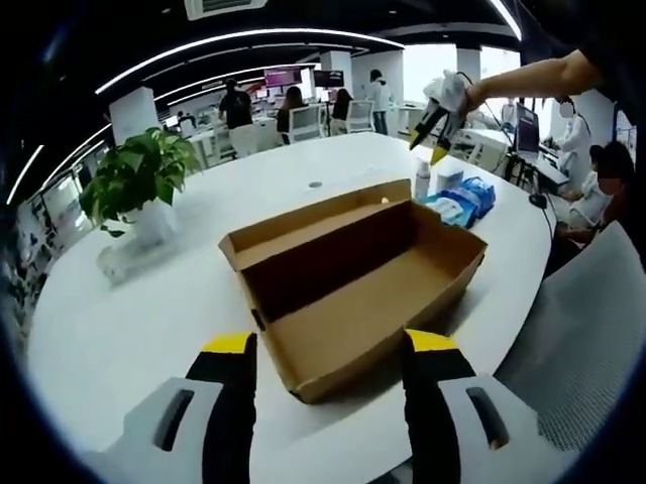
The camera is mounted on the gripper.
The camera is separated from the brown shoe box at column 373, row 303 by 288 millimeters.
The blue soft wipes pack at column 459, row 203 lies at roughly 424 millimeters from the camera.
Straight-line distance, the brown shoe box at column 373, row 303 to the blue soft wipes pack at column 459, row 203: 324 millimeters.
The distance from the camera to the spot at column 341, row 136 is 1128 millimeters.
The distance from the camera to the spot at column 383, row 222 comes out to 320 millimeters.
